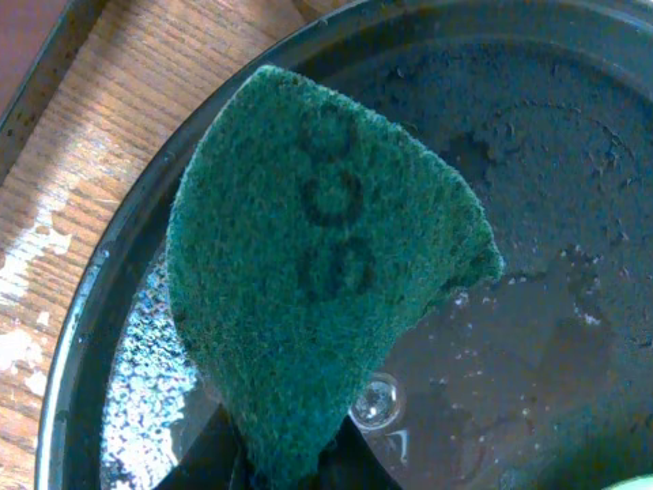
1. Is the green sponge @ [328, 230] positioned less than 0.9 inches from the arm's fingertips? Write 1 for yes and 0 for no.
0
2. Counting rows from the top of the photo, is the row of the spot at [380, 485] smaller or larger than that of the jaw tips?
larger
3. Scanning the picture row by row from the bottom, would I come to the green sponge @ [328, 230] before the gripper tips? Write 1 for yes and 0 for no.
0
